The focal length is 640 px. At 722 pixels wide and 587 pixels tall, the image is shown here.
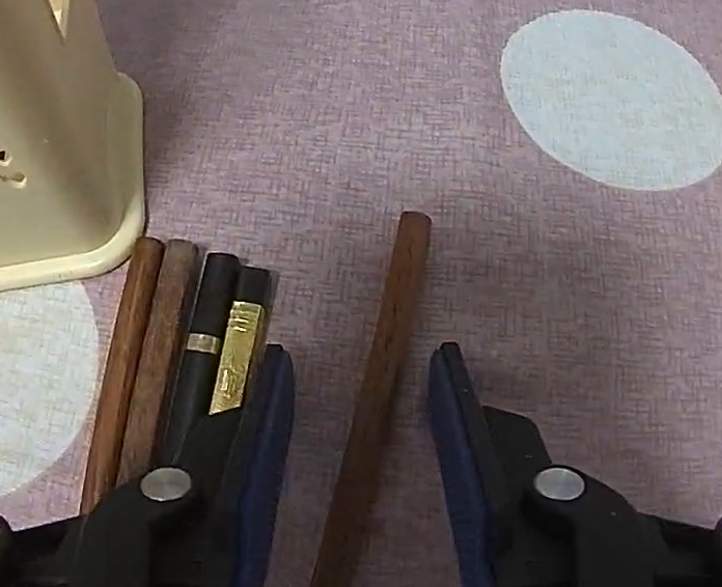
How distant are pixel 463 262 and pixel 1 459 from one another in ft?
0.375

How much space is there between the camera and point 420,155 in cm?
15.6

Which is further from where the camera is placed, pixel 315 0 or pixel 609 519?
pixel 315 0

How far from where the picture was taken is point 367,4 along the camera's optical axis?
17.9 cm

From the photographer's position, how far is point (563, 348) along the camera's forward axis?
13.5 cm

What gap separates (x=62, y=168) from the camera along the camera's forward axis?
0.113 meters

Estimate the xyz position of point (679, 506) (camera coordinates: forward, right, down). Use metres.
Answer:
(0.119, 0.067, 0.048)

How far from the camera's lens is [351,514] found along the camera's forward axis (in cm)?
12.0

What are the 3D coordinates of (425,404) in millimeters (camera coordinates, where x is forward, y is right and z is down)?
(130, 13, 23)

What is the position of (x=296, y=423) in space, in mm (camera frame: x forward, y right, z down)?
(129, -13, 27)

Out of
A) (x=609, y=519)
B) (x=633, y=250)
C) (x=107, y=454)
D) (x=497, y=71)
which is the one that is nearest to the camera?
(x=609, y=519)

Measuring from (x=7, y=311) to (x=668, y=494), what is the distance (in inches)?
6.13

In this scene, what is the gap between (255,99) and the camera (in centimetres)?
16.4

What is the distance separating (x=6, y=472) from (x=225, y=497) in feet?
0.251

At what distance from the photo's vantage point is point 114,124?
0.142m

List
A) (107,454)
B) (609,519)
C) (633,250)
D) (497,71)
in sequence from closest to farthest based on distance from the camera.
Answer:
(609,519)
(107,454)
(633,250)
(497,71)

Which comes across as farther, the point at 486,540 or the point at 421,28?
the point at 421,28

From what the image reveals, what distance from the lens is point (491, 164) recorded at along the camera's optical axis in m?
0.154

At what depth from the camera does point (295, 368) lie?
0.133m

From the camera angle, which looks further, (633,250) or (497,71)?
(497,71)

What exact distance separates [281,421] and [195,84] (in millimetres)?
105

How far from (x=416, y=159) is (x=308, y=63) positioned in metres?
0.044
